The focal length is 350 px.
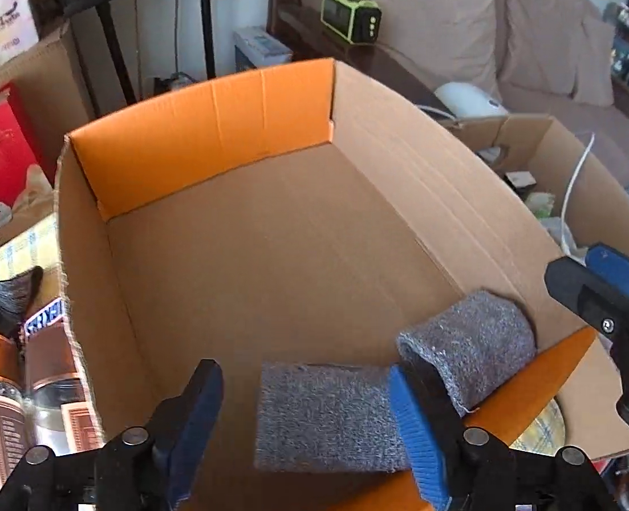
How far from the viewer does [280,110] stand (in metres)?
0.29

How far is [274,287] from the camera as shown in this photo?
248mm

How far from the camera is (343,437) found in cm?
16.0

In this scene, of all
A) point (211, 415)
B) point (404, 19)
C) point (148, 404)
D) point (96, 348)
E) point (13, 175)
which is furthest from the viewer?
point (404, 19)

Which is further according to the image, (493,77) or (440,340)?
(493,77)

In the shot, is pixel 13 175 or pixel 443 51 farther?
pixel 443 51

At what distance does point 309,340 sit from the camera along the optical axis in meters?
0.23

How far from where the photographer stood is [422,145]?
0.26 m

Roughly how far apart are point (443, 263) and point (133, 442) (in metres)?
0.25

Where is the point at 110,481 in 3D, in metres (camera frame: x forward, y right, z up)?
(0.054, -0.043, -0.047)

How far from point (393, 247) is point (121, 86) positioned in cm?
77.8

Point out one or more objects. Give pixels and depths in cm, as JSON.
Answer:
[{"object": "empty cardboard box", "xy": [251, 252], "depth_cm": 26.3}]

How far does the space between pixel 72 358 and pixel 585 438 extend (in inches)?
14.59

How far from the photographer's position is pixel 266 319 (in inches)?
9.20

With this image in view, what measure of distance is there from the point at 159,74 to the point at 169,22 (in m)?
0.15

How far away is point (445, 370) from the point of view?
0.595 ft

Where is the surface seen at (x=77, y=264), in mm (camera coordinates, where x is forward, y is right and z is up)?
(160, -128, -3)

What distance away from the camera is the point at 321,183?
1.023 feet
